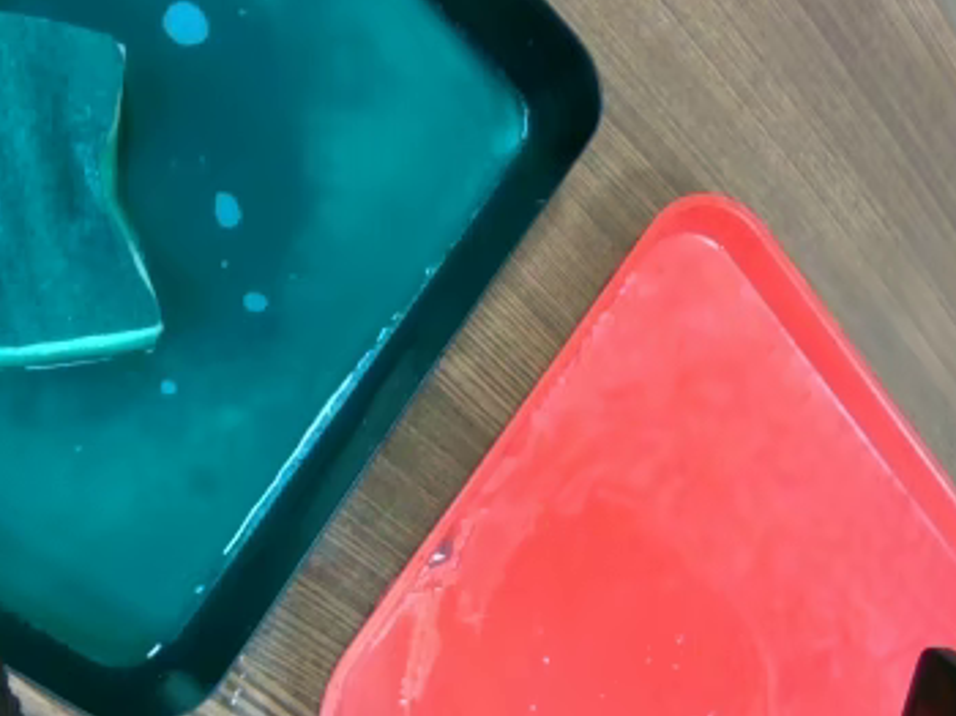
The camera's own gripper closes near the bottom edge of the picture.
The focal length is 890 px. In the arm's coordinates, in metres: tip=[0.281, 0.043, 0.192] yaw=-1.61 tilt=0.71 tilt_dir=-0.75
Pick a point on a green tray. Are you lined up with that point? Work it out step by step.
Green tray: pixel (83, 506)
Where the gripper would land if it went straight down: (131, 525)
Gap right in the picture ≈ -0.014 m
Gap up in the picture ≈ 0.006 m
Picture right, in the arm's axes = (cos(yaw), sin(yaw)) = (cos(-1.61), sin(-1.61)) = (-0.039, -0.999)
Picture up, in the arm's axes = (-sin(yaw), cos(yaw)) = (0.999, -0.039)
Move = gap right * picture right + gap up * picture up = -0.014 * (-0.039, -0.999) + 0.006 * (0.999, -0.039) = (0.007, 0.014) m
Target = tip + move = (0.281, 0.043) + (0.007, 0.014) = (0.288, 0.057) m
Length of the move = sqrt(0.007^2 + 0.014^2) = 0.016 m
Lined up (within 0.02 m)? 0.016 < 0.02, so yes
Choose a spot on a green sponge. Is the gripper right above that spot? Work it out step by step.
Green sponge: pixel (20, 72)
Where the gripper would land if it went straight down: (131, 525)
Gap right in the picture ≈ -0.038 m
Gap up in the picture ≈ 0.125 m
Picture right, in the arm's axes = (cos(yaw), sin(yaw)) = (cos(-1.61), sin(-1.61)) = (-0.039, -0.999)
Picture up, in the arm's axes = (-sin(yaw), cos(yaw)) = (0.999, -0.039)
Move = gap right * picture right + gap up * picture up = -0.038 * (-0.039, -0.999) + 0.125 * (0.999, -0.039) = (0.126, 0.033) m
Target = tip + move = (0.281, 0.043) + (0.126, 0.033) = (0.407, 0.076) m
Length of the move = sqrt(0.126^2 + 0.033^2) = 0.130 m
Lined up (within 0.02 m)? 0.130 >= 0.02, so no
